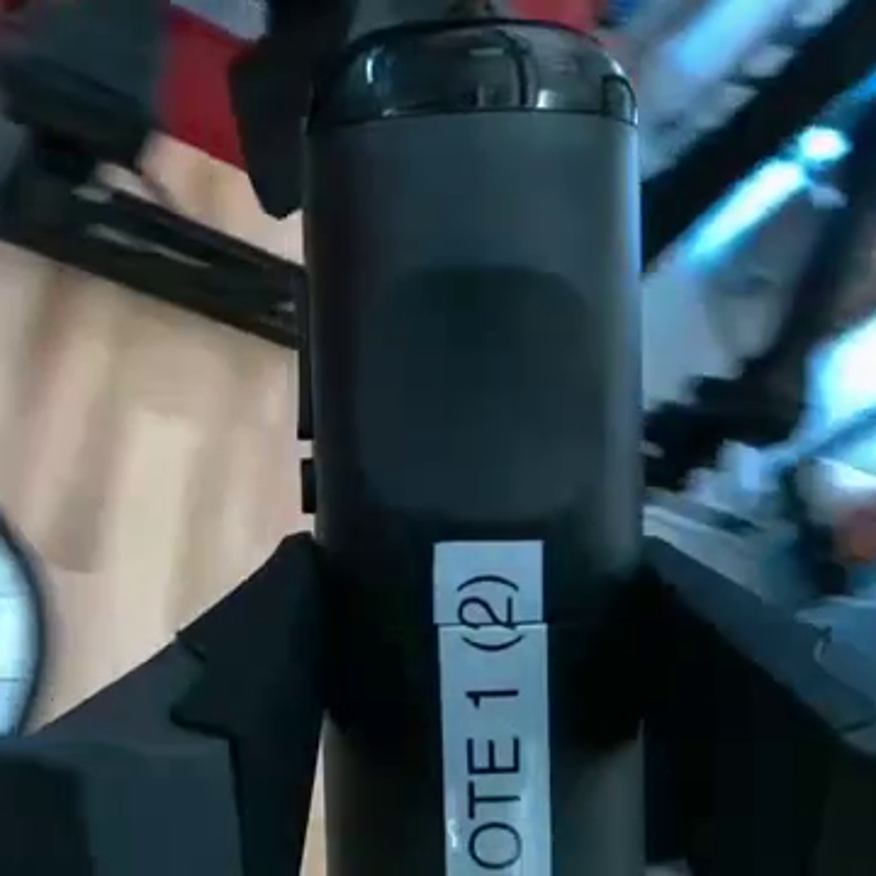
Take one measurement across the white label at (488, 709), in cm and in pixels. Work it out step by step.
Actual span ≈ 1.2 cm
Edges: (442, 711), (549, 707)
Span in the image = √((549 − 442)² + (711 − 707)²) = 107 px
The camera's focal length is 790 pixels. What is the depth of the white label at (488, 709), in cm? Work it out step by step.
Distance = focal length × actual span / span in the image = 790 × 1.2 / 107 = 8.9 cm
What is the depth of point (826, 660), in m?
0.07
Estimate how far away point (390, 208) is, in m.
0.09
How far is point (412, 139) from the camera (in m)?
0.08
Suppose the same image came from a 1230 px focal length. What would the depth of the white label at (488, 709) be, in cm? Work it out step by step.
Distance = focal length × actual span / span in the image = 1230 × 1.2 / 107 = 13.8 cm
